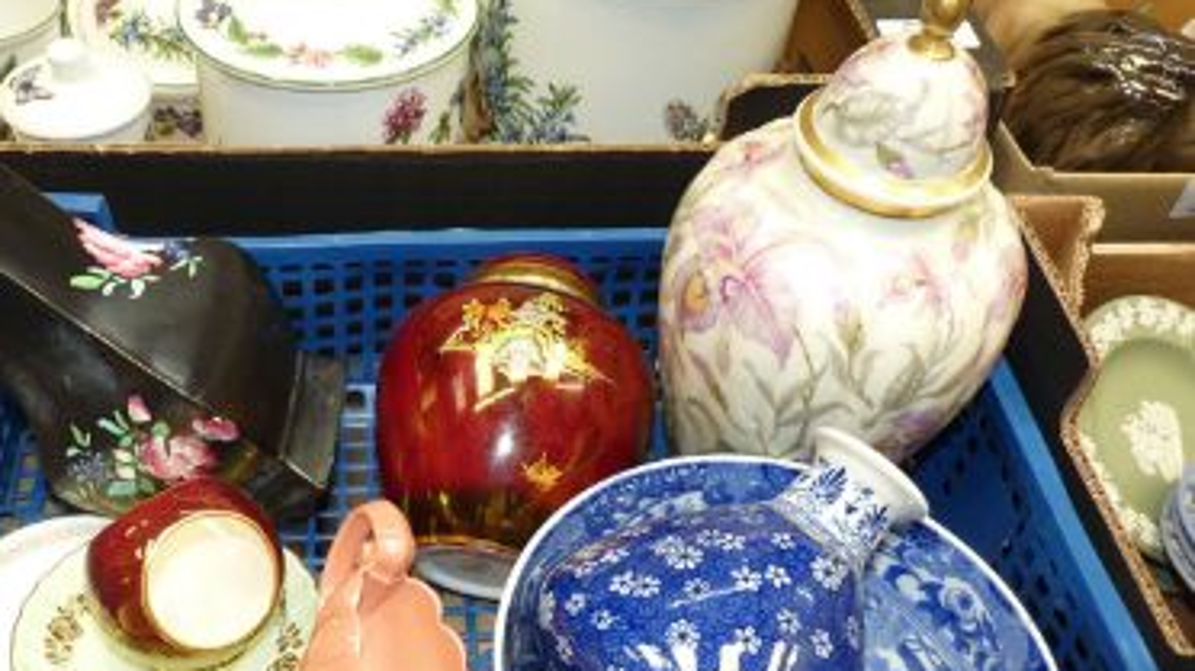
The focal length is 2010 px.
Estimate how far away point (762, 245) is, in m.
0.744
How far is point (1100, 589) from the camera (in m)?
0.755
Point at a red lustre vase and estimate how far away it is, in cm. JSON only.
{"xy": [505, 412], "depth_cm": 76.7}
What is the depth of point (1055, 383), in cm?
81.0
